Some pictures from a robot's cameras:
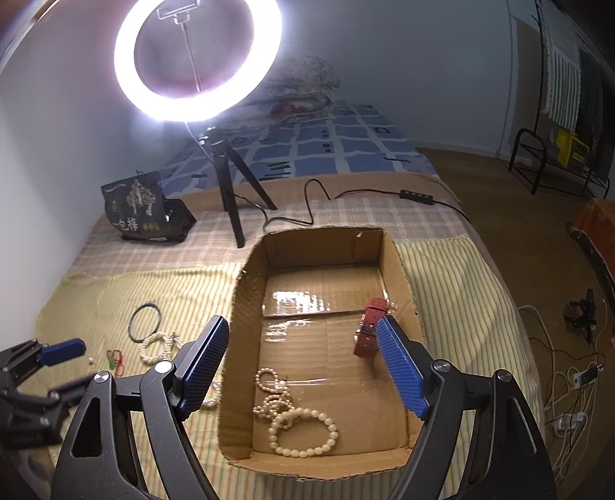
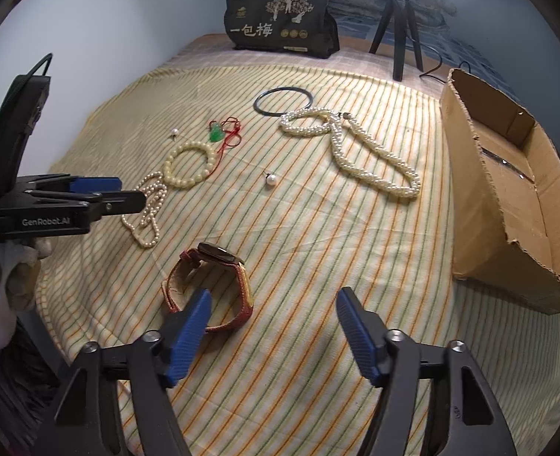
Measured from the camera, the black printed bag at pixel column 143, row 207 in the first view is 38.4 cm away.
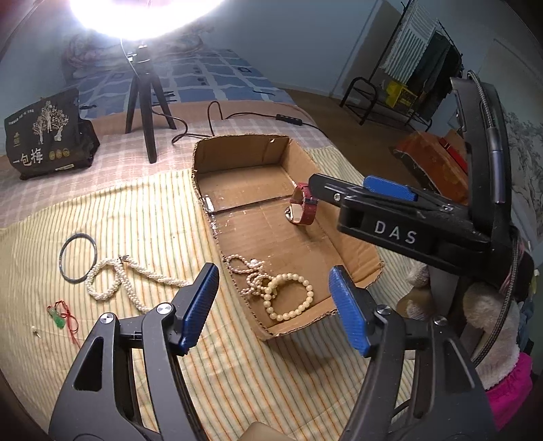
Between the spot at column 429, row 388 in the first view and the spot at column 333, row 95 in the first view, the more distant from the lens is the spot at column 333, row 95 in the first view.
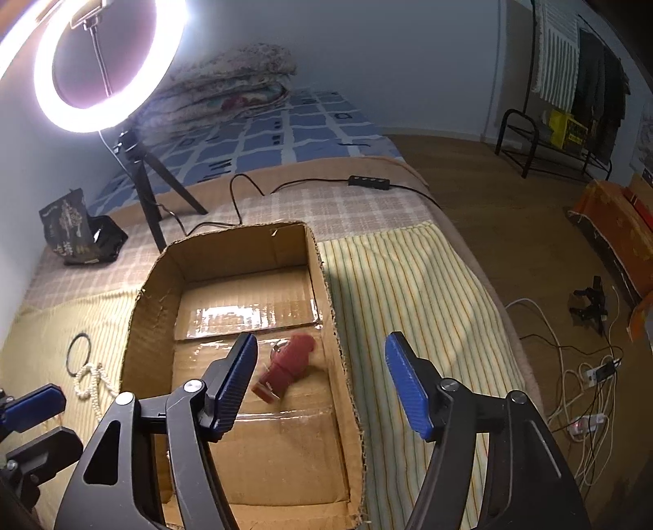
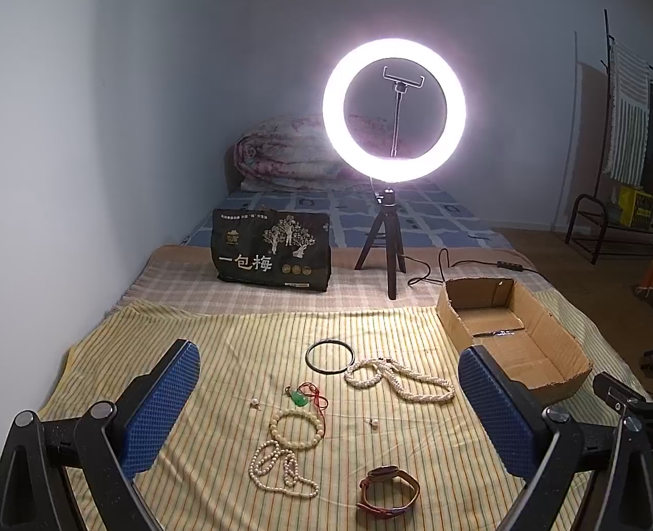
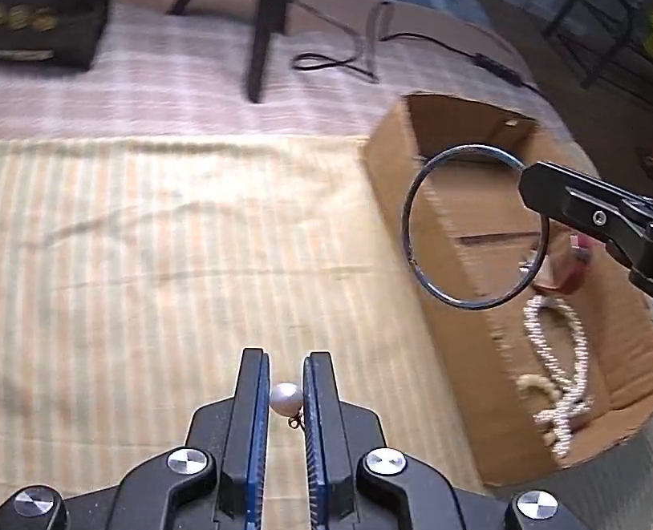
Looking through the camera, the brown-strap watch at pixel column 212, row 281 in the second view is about 15.1 cm away.
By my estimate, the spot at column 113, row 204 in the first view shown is 40.3 cm from the camera.
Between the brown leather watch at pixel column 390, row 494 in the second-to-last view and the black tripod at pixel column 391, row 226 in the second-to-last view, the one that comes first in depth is the brown leather watch.
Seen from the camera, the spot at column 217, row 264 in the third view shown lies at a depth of 23.8 cm.
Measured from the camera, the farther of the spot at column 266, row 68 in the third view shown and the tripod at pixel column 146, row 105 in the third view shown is the spot at column 266, row 68 in the third view shown.
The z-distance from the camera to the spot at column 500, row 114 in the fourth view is 124.4 cm.
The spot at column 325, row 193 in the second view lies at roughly 17.2 cm from the camera.
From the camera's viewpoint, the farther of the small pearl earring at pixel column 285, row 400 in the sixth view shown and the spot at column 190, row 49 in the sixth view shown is the spot at column 190, row 49 in the sixth view shown.
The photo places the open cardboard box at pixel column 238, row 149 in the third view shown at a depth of 31.2 cm.
